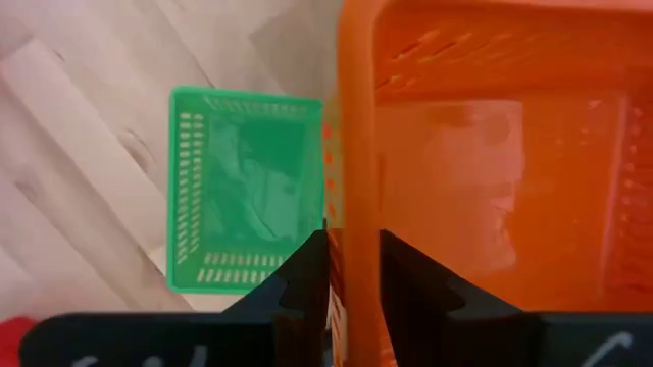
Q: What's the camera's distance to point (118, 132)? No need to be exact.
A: 27 centimeters.
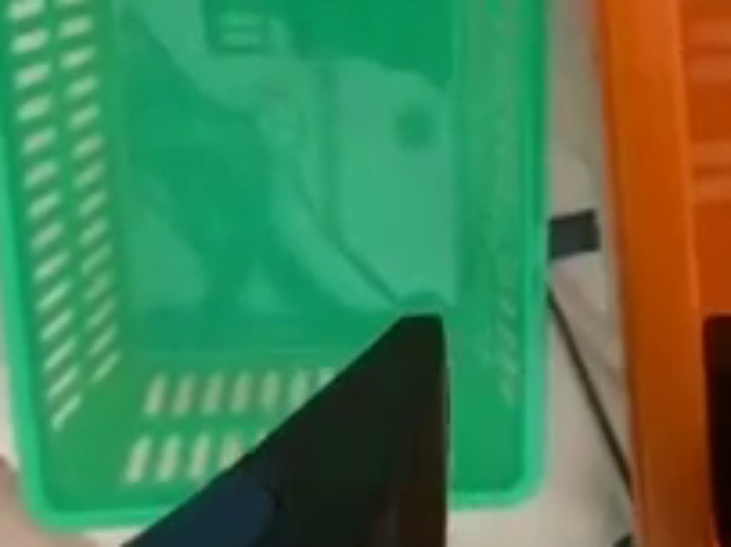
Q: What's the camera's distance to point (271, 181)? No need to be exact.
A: 30 centimeters.
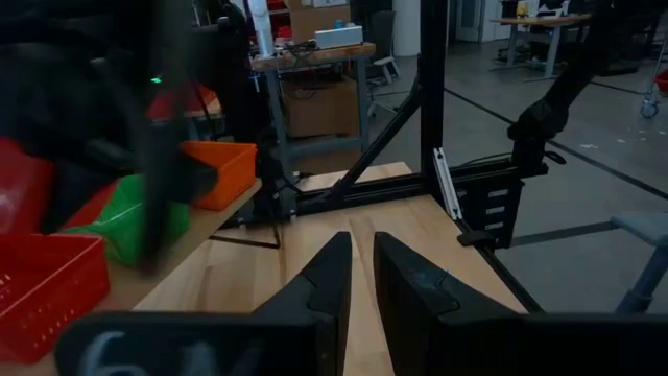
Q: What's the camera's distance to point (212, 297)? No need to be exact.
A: 55 centimeters.
